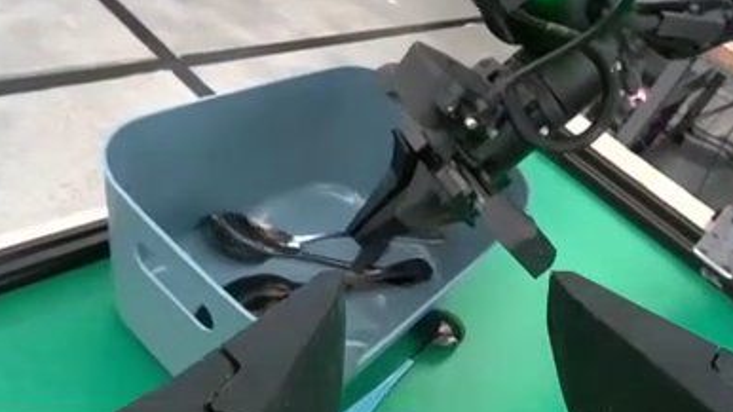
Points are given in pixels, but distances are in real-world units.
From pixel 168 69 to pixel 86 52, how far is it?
0.824ft

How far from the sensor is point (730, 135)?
288.2 centimetres

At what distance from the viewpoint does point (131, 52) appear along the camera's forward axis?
2.078 m

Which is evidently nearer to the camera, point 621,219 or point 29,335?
point 29,335

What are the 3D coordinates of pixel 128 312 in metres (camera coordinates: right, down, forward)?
(-0.138, 0.062, 0.364)

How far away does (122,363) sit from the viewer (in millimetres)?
365

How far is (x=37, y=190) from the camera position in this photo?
150.5cm

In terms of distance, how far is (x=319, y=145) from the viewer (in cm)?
51.8

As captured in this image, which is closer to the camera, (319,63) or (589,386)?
(589,386)

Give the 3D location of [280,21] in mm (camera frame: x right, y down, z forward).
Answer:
(-368, -793, 2640)

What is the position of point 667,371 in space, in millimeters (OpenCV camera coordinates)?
(34, 19, 68)

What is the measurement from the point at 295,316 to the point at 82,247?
35.9 centimetres

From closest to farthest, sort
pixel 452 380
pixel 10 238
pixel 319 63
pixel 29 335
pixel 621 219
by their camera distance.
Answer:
1. pixel 29 335
2. pixel 10 238
3. pixel 452 380
4. pixel 621 219
5. pixel 319 63

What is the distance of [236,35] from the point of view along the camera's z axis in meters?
2.419

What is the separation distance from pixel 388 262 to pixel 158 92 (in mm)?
1664

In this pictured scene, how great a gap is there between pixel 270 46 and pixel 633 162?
1852mm

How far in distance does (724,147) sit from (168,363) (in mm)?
3027

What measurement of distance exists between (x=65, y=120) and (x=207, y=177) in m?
1.498

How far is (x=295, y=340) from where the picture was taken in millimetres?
78

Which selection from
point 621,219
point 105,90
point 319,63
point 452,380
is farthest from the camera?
point 319,63

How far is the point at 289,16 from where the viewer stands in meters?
2.702

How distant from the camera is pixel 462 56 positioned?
3056 mm

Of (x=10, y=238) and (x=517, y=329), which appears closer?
(x=10, y=238)
